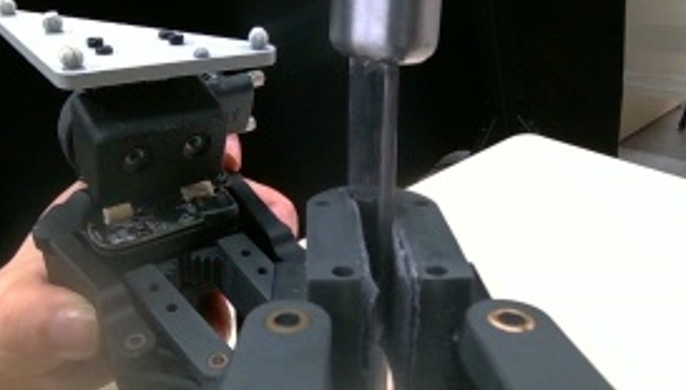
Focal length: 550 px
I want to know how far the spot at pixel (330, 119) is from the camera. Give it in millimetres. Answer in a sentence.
The spot at pixel (330, 119) sits 1402 millimetres from the camera.
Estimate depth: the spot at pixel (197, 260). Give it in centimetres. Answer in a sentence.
Measured from the camera, the spot at pixel (197, 260) is 17.9 centimetres away.
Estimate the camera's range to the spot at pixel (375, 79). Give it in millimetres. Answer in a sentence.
The spot at pixel (375, 79) appears at a camera distance of 93 millimetres.
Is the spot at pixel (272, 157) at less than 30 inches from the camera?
No.
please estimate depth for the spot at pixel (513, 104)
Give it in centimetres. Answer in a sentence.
The estimated depth of the spot at pixel (513, 104) from the camera is 148.1 centimetres.
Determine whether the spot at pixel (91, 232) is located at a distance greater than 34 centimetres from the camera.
No.
